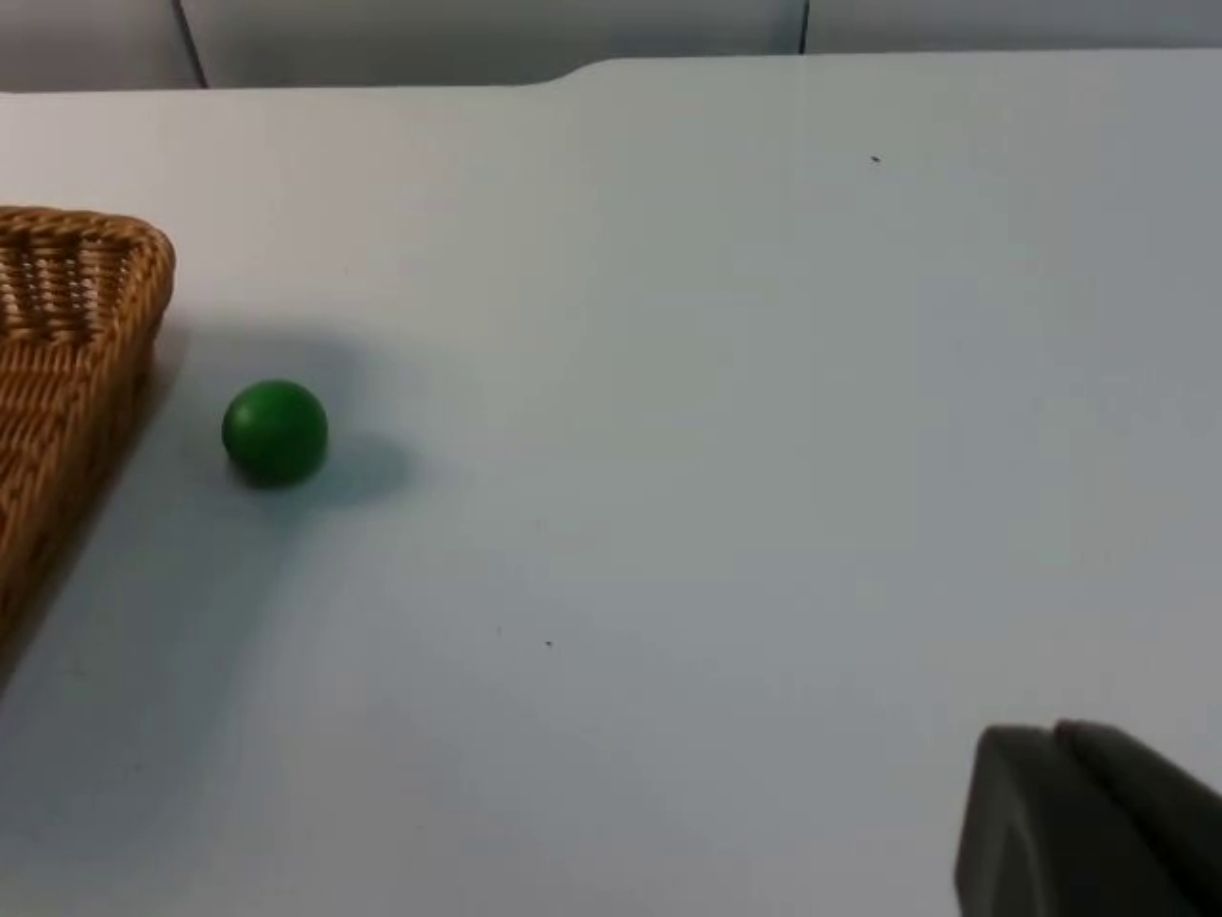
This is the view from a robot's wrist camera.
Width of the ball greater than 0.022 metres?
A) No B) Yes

B

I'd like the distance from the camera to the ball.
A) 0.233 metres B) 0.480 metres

B

